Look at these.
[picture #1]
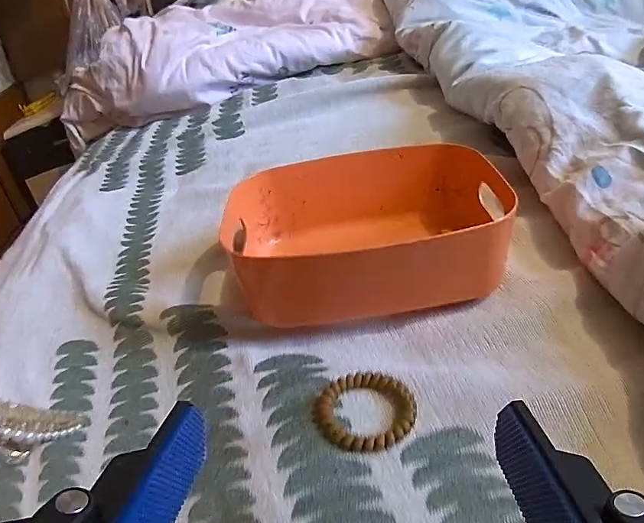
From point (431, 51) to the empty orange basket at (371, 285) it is 22 inches.
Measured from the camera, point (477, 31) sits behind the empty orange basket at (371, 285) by 13 inches.
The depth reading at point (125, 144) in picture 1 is 31 inches.
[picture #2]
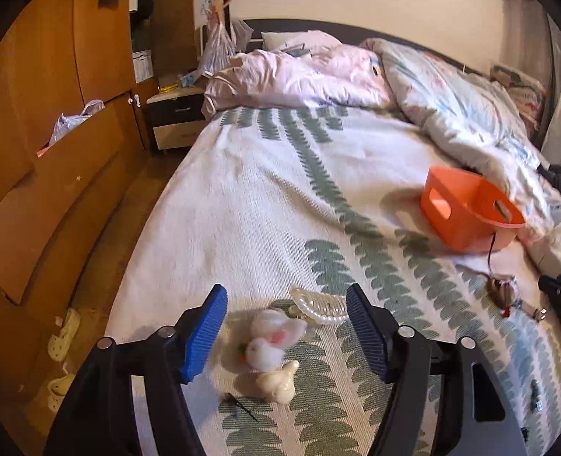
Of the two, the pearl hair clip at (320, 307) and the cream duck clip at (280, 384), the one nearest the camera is the cream duck clip.
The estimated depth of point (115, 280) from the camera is 27 inches.
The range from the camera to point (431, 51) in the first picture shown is 27 inches.
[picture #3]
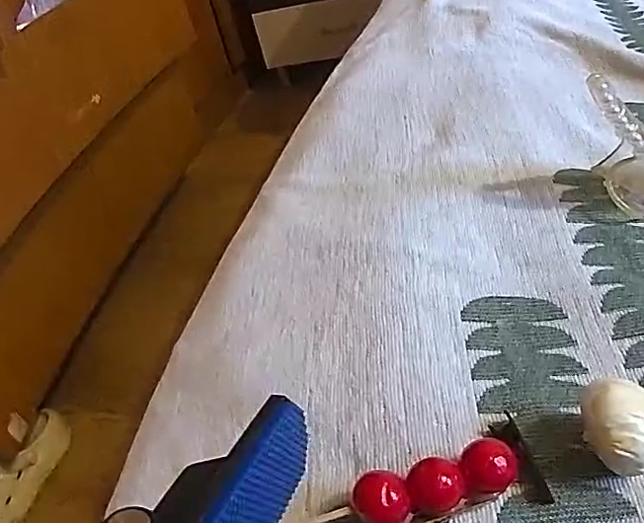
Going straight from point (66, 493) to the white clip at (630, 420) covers 34 inches.
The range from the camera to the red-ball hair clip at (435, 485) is 7 inches.
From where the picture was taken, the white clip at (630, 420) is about 7 inches away.
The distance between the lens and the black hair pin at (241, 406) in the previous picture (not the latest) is 6 inches.
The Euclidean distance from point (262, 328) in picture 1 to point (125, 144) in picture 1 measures 24 inches.
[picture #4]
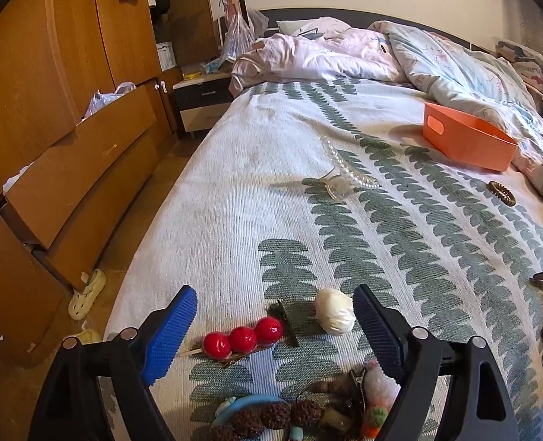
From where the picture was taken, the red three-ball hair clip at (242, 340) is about 5 inches away.
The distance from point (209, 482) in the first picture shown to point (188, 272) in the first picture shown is 9 inches.
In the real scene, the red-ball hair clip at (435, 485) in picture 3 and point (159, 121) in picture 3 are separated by 43 inches, point to point.
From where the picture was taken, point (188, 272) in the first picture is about 17 inches away.
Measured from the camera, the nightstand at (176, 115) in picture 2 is 45 inches away.
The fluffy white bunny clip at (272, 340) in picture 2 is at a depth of 6 inches.
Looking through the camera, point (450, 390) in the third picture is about 9 inches away.
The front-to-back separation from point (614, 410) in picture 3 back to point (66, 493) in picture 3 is 26 inches.
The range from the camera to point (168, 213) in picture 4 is 11 inches.
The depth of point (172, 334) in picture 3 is 40 inches.
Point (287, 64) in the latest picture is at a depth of 28 inches.
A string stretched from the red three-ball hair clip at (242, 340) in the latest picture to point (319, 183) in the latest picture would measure 8 inches.
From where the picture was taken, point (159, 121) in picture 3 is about 45 inches away.
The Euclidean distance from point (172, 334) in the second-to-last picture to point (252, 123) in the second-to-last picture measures 29 inches.
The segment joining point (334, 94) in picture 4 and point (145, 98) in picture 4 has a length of 33 inches.
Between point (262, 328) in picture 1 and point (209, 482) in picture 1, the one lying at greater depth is point (262, 328) in picture 1.
